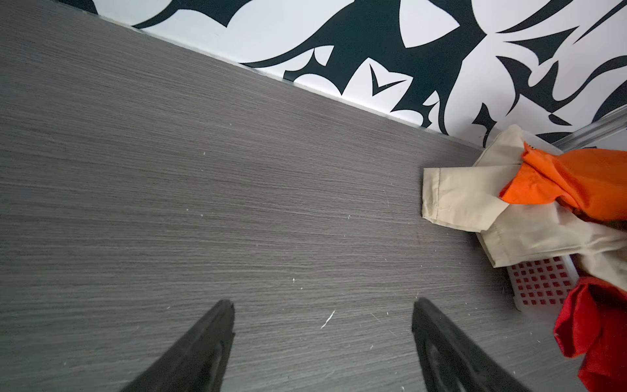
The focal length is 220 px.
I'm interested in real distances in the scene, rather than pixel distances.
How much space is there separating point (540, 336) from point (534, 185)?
0.864ft

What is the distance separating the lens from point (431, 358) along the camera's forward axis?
85 mm

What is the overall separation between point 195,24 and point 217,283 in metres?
0.358

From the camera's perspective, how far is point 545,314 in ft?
1.100

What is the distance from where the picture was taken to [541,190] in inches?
12.47

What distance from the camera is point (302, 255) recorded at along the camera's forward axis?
266 millimetres

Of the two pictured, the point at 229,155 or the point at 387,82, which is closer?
the point at 229,155

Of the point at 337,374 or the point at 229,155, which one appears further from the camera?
the point at 229,155

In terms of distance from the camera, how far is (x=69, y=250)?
0.185 metres

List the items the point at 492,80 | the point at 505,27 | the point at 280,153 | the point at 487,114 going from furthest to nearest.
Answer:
the point at 487,114, the point at 492,80, the point at 505,27, the point at 280,153

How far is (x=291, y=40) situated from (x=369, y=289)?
378 mm

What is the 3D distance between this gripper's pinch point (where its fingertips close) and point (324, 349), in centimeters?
17.8

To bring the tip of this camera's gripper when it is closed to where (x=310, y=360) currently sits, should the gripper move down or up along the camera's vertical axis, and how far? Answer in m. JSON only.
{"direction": "down", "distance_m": 0.114}

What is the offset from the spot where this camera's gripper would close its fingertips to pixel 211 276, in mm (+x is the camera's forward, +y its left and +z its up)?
(125, 108, -31)

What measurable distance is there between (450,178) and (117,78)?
502 mm

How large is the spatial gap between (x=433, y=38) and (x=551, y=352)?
0.542 m

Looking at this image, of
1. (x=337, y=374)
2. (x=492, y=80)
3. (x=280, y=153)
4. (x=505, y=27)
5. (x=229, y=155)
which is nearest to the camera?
(x=337, y=374)

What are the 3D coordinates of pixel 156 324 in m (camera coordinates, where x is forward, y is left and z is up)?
(0.189, 0.141, -0.110)

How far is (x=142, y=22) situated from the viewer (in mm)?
329

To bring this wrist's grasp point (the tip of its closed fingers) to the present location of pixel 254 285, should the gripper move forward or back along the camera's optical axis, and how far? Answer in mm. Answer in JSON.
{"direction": "forward", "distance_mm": 137}

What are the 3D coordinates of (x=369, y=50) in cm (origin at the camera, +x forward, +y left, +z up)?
(38.2, -8.6, 22.4)

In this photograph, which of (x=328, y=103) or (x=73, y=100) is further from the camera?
(x=328, y=103)

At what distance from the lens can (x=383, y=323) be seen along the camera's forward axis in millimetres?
273

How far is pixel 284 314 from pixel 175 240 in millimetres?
132

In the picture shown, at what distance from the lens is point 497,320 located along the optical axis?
35.4cm

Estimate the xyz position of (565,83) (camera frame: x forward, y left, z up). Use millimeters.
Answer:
(457, -514, 205)

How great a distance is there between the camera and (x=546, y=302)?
33.3 cm
